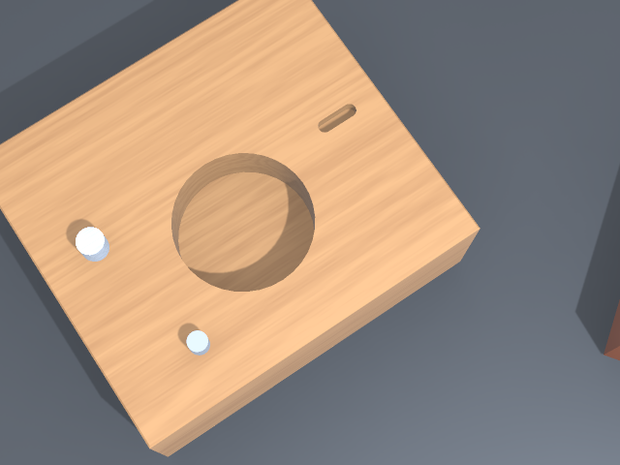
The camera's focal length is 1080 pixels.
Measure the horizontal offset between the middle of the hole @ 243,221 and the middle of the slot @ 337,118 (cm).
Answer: about 4.1 centimetres
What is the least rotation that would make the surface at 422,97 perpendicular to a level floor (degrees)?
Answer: about 90°
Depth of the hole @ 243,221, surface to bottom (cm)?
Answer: about 1.8 centimetres
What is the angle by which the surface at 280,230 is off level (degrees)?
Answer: about 0°
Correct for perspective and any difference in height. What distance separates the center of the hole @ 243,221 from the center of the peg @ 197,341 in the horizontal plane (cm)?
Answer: about 3.7 centimetres
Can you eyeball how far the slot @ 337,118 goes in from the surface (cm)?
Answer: about 0.4 centimetres
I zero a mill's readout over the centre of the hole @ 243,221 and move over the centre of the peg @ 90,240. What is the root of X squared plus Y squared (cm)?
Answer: about 4.2 centimetres
